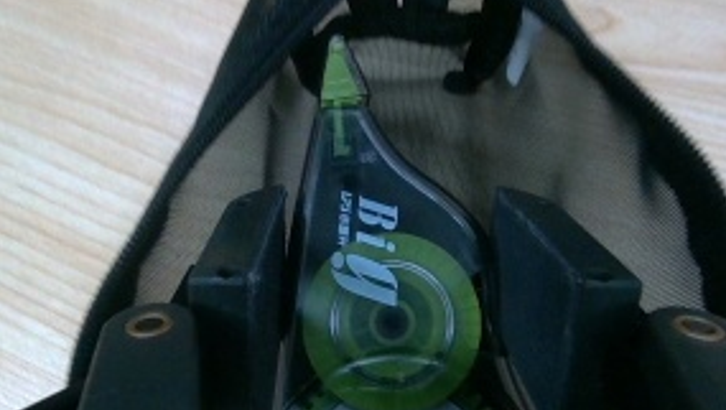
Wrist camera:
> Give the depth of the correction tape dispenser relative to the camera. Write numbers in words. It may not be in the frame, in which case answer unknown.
Eight centimetres
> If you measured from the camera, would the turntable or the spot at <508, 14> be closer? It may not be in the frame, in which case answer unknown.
unknown
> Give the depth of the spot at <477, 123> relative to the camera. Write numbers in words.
Eighteen centimetres
